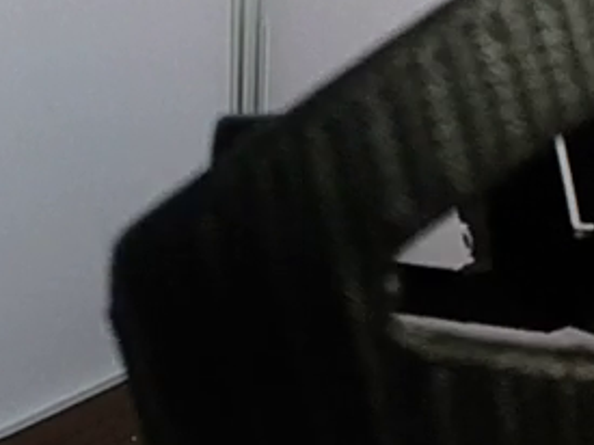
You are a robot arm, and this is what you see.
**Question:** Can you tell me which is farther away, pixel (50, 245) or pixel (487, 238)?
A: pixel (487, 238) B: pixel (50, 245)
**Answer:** B

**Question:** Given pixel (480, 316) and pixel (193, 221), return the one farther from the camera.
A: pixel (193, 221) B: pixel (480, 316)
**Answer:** B

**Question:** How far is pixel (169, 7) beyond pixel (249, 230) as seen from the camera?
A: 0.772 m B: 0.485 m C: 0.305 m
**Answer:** A

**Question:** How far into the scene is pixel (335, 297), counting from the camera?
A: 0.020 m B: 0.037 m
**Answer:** B

